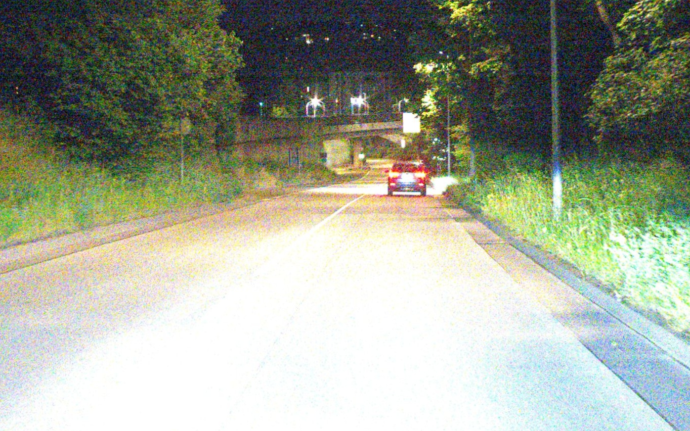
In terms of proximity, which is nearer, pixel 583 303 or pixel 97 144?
pixel 583 303

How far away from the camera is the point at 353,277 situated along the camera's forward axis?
71.4 ft

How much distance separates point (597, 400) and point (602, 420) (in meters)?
0.81

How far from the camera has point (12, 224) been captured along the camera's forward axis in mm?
24877

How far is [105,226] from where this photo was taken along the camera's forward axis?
31.3 m

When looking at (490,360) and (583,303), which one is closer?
(490,360)

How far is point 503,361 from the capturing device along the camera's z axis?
13.0m

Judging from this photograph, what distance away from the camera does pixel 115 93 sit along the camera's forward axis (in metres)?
43.4

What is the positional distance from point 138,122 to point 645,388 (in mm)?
34131

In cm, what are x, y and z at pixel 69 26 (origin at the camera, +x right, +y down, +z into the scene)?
(-694, -476, 4379)

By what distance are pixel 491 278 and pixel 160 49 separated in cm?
2470

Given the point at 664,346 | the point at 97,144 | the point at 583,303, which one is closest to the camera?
the point at 664,346

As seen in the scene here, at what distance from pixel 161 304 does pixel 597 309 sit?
14.4 feet

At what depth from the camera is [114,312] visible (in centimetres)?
1687

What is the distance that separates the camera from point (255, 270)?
22942mm

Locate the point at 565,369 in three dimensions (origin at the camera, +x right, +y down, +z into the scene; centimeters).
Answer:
(157, 109, 1233)

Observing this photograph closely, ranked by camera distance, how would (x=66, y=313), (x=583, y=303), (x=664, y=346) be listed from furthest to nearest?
(x=583, y=303), (x=66, y=313), (x=664, y=346)

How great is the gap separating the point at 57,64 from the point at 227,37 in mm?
13523

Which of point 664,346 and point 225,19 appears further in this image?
point 225,19

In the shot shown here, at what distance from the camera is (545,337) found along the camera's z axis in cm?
1451

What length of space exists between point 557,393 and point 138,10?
36328 millimetres

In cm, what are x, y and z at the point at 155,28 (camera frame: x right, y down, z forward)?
(-496, -486, 4534)

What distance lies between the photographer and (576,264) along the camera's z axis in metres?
22.0
